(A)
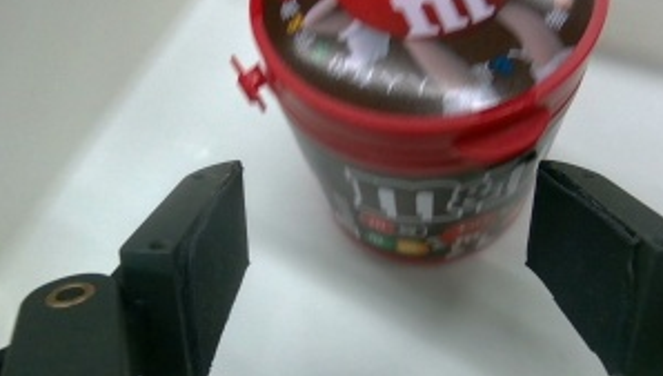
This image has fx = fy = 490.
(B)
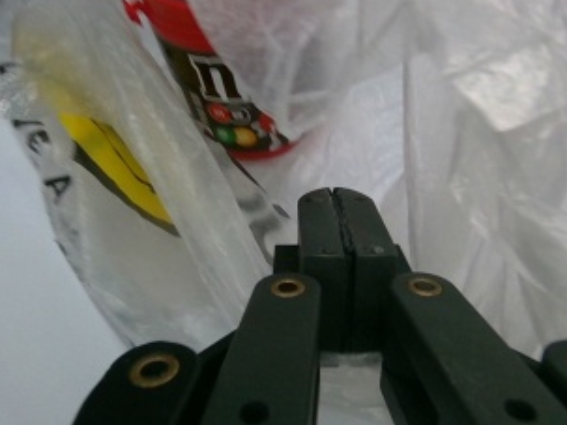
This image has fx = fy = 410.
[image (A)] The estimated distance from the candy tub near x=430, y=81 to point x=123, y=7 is 14 cm.
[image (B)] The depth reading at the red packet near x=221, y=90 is 15 cm.
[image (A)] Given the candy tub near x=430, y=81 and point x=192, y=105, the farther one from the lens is point x=192, y=105.
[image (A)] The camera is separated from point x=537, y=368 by 12 cm.
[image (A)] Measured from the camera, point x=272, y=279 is 14 cm away.
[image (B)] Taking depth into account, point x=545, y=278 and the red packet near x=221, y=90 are 13 cm apart.
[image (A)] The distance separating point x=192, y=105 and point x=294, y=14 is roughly 10 cm.
